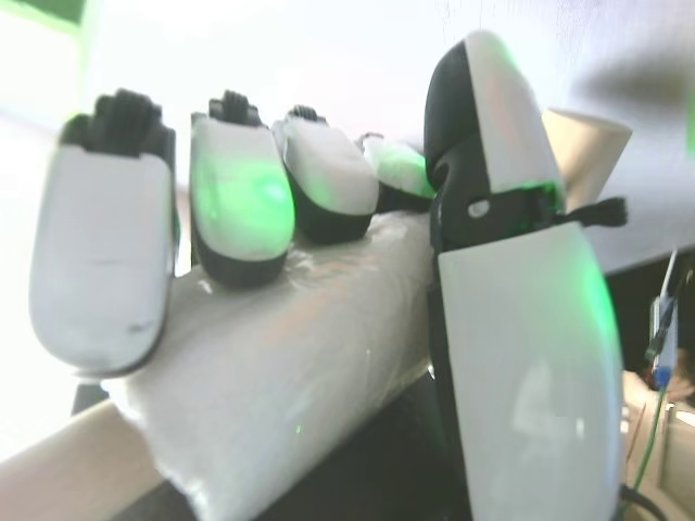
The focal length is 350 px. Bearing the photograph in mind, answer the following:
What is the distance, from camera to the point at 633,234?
36.5 centimetres

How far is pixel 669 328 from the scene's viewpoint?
16.68 inches
